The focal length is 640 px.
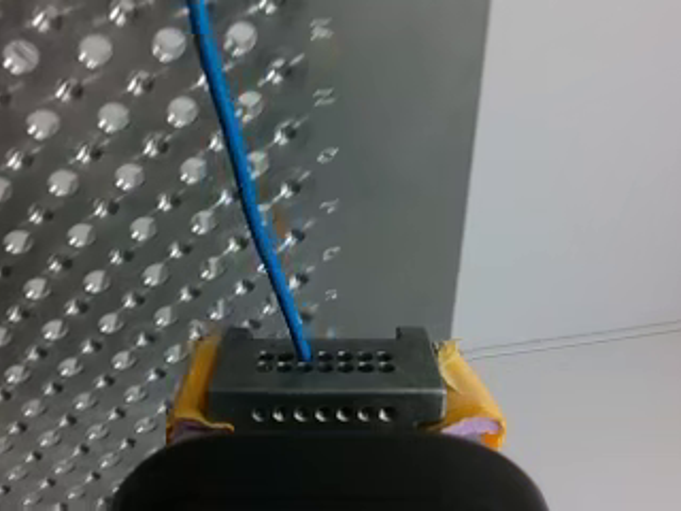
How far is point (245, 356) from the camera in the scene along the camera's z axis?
4.75 inches

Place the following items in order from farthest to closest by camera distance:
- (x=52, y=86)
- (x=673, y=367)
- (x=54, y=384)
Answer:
(x=673, y=367) → (x=54, y=384) → (x=52, y=86)

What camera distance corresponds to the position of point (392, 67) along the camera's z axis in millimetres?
193

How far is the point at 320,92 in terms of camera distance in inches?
7.62

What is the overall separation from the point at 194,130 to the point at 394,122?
0.062 metres

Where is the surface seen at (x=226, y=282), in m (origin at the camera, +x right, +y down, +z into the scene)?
(-0.041, 0.010, 0.230)

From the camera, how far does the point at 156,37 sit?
176 millimetres

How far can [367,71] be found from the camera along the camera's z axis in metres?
0.192

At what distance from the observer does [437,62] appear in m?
0.195

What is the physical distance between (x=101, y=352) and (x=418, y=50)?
15.7cm

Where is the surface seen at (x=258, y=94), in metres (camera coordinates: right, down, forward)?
(-0.024, -0.048, 0.191)

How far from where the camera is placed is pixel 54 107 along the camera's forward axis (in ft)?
0.598

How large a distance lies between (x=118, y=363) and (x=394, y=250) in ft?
0.380

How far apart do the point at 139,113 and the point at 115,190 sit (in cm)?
2.8

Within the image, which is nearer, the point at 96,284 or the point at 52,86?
the point at 52,86

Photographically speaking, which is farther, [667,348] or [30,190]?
[667,348]

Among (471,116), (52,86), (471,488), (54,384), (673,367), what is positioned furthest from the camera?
(673,367)

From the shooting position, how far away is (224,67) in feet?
0.609

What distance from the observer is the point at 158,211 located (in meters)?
0.208

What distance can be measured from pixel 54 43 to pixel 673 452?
3.775ft

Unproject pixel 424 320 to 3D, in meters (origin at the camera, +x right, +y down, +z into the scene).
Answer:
(0.034, 0.026, 0.259)

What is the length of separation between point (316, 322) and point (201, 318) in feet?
0.146

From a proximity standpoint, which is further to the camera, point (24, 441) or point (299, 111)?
point (24, 441)
